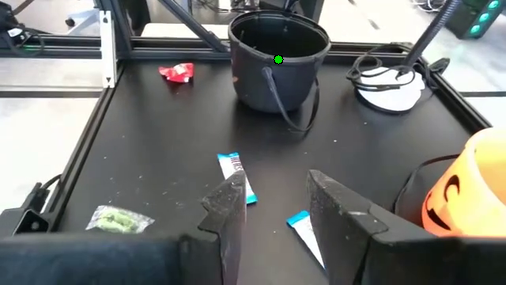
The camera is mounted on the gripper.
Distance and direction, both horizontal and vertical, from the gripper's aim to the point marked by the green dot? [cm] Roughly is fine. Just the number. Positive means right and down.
(+3, -4)

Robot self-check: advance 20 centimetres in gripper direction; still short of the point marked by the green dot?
Yes.

